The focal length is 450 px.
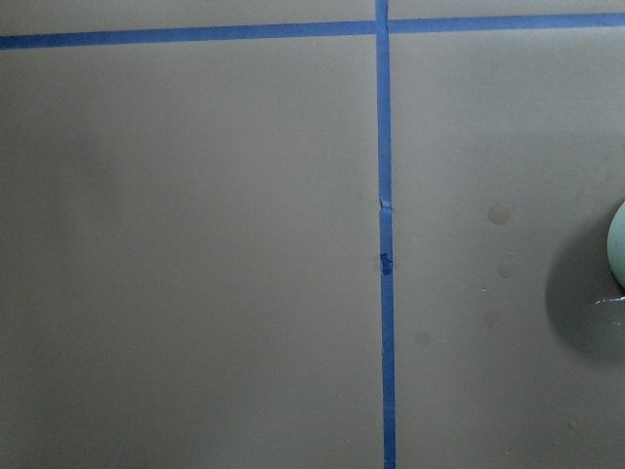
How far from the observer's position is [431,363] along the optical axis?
36.6 cm

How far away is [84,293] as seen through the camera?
1.185ft

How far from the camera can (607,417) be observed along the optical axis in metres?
0.37

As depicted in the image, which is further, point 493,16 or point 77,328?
point 77,328

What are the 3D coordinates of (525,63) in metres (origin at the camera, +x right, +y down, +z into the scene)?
(0.159, -0.130, 0.340)

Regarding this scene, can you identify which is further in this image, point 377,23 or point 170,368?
point 170,368

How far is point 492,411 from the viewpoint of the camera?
0.37m

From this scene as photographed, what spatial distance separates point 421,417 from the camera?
1.217ft

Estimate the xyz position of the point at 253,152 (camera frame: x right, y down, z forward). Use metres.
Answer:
(-0.046, -0.065, 0.348)

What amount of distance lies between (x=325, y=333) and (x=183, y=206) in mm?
150

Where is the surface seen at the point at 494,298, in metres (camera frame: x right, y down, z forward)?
(0.144, 0.049, 0.360)

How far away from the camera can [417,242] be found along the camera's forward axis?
1.165ft

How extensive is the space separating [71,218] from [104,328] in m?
0.09

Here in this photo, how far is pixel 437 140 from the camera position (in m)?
0.35

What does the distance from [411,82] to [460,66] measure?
0.04 meters

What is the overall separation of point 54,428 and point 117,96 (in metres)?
0.28

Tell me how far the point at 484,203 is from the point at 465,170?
0.099 ft

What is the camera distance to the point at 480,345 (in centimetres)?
36.4

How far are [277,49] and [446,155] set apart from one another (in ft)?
0.49

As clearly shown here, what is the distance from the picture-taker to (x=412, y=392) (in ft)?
1.21
